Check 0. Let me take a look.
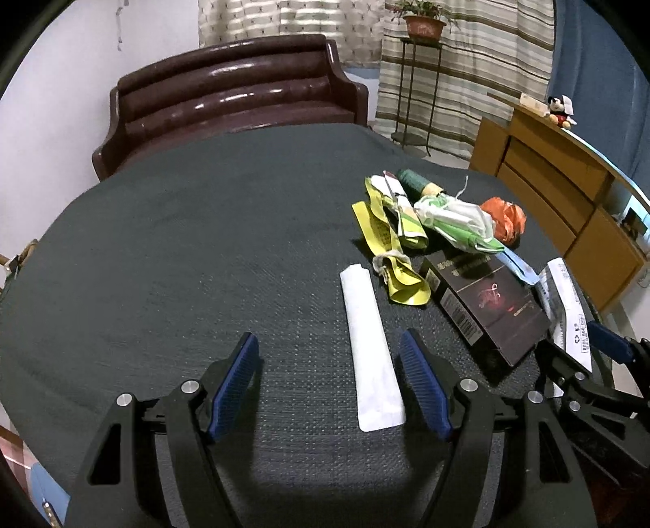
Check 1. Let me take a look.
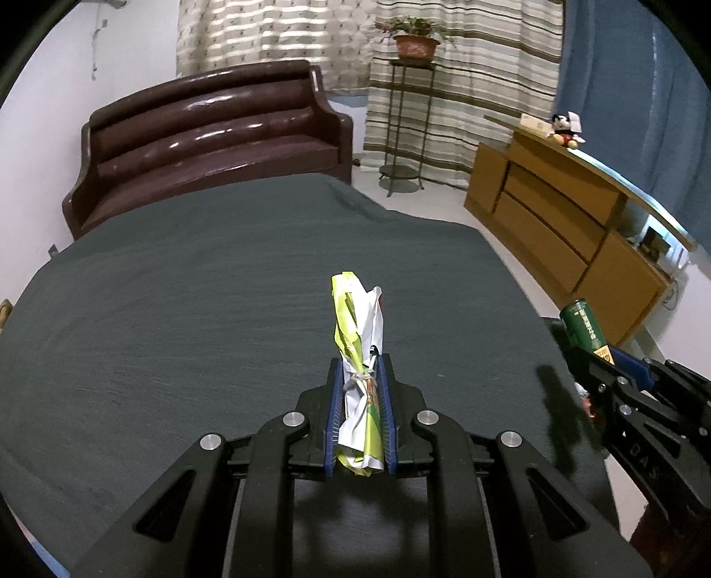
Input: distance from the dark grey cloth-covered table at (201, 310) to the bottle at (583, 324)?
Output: 28.2cm
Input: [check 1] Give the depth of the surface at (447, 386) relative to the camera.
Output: 16.5cm
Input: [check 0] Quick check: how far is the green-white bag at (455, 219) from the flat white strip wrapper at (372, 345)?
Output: 8.2cm
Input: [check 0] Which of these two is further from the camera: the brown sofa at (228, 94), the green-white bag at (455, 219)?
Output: the brown sofa
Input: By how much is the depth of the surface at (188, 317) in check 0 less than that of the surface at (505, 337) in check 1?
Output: 6.8cm
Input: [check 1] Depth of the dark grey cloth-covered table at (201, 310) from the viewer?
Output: 19.5cm
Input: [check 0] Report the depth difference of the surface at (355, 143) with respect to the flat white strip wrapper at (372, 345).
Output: 23.8cm
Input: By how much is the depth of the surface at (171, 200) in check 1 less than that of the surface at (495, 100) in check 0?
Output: 73.1cm
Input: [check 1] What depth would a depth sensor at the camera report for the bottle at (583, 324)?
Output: 13.4cm
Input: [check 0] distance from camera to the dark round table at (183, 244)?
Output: 17.0cm
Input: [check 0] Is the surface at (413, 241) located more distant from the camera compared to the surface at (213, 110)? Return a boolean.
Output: false
